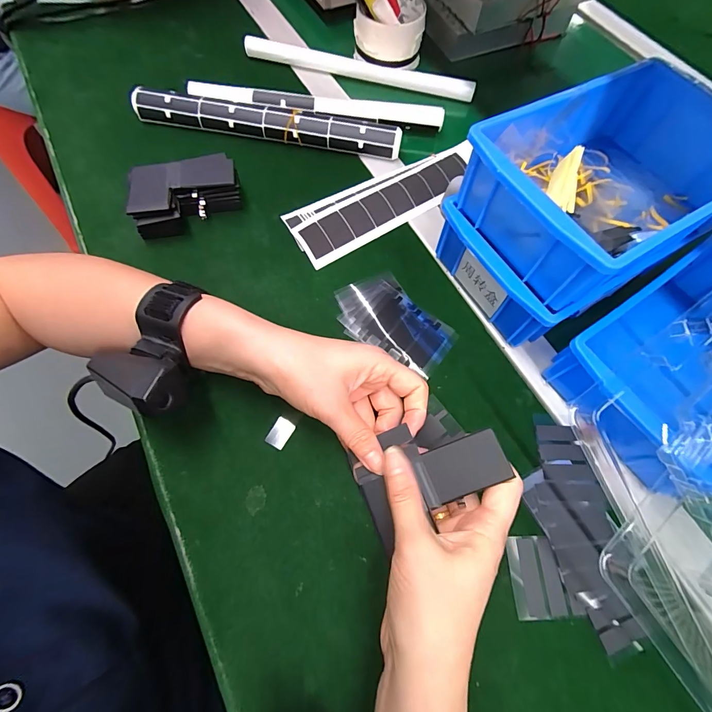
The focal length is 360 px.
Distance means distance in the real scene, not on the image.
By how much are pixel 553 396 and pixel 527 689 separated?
20.1cm

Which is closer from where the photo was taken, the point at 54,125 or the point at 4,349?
the point at 4,349

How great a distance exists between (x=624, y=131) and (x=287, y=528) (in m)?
0.450

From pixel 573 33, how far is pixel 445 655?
752mm

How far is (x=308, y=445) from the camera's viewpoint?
0.282 metres

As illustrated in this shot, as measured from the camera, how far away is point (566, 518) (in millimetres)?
268

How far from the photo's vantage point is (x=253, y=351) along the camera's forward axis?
0.739 ft

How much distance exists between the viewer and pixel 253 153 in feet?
1.336

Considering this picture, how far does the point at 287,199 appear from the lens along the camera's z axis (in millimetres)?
378

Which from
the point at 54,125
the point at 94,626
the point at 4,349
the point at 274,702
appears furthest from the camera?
the point at 54,125

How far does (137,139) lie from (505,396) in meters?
0.477

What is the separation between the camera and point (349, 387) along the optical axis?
241mm

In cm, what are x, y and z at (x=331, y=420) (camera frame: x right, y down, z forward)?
(-1.6, 4.1, 23.1)

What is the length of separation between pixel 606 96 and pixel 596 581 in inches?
14.60

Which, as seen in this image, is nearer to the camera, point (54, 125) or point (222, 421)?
point (222, 421)

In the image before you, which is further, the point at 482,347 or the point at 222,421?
the point at 482,347

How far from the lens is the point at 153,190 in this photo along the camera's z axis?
1.089 feet

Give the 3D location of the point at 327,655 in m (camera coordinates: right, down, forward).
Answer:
(-0.018, 0.193, 0.232)

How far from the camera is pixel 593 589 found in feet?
0.821

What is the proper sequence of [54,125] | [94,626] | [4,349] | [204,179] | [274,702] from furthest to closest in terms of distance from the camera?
[54,125] → [204,179] → [4,349] → [274,702] → [94,626]

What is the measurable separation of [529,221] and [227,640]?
33.9cm

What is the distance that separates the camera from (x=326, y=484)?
272 mm

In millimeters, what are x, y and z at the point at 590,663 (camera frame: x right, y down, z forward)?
(154, 202, 236)
